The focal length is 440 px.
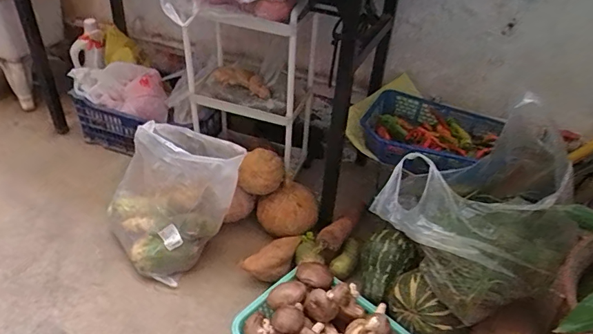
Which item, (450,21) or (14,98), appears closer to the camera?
(450,21)

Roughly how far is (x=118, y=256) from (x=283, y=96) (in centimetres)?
54.8

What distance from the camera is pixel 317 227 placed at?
1079 mm

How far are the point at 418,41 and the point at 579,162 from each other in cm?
47.1

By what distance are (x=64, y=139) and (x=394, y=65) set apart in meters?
1.03

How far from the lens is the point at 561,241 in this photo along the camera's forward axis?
29.44 inches

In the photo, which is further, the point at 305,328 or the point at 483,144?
the point at 483,144

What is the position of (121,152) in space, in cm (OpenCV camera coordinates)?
(-52.1, -4.2, 130.6)

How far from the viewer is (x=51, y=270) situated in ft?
3.33

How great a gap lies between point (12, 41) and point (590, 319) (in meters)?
1.57

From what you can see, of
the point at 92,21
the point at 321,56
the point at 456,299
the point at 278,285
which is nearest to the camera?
the point at 456,299

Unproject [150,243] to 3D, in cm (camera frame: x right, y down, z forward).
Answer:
(-32.8, 17.3, 98.3)

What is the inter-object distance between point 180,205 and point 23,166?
0.61 meters

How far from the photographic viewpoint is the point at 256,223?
1099 mm

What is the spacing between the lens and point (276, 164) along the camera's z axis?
1.04 meters

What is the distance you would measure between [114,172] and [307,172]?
0.57m

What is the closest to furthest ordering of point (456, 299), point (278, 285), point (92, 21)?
point (456, 299)
point (278, 285)
point (92, 21)

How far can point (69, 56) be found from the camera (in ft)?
4.91

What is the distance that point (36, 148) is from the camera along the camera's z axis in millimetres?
1339

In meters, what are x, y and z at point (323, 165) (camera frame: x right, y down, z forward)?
(0.083, -0.005, 1.368)

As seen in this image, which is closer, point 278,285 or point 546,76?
point 278,285

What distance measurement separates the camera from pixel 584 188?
106.0 cm

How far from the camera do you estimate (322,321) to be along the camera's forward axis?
83.5 cm
